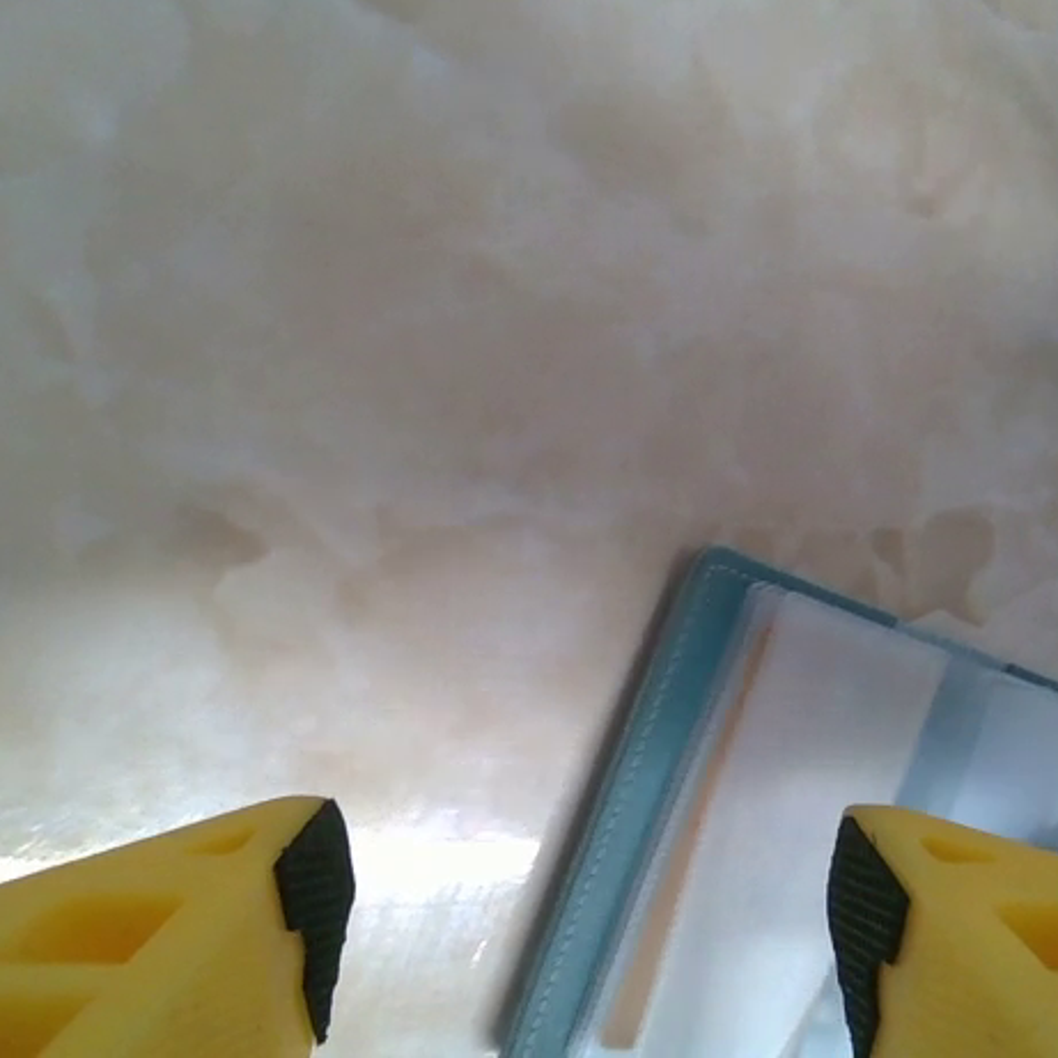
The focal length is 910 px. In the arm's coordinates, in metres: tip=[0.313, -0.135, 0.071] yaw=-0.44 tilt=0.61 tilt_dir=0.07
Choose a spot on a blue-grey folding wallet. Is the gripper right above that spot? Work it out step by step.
Blue-grey folding wallet: pixel (781, 852)
Going straight down, the gripper lands at: (398, 676)
Offset right in the image ≈ 0.074 m
Offset up in the image ≈ -0.047 m
Image right, in the arm's axes = (cos(yaw), sin(yaw)) = (cos(-0.44), sin(-0.44)) = (0.905, -0.426)
Image up, in the arm's axes = (-sin(yaw), cos(yaw)) = (0.426, 0.905)
Move = offset right * image right + offset up * image up = 0.074 * (0.905, -0.426) + (-0.047) * (0.426, 0.905) = (0.047, -0.074) m
New position = tip + move = (0.313, -0.135) + (0.047, -0.074) = (0.360, -0.209) m
Distance to move = sqrt(0.047^2 + (-0.074)^2) = 0.088 m
Lined up (within 0.02 m)? 0.088 >= 0.02, so no
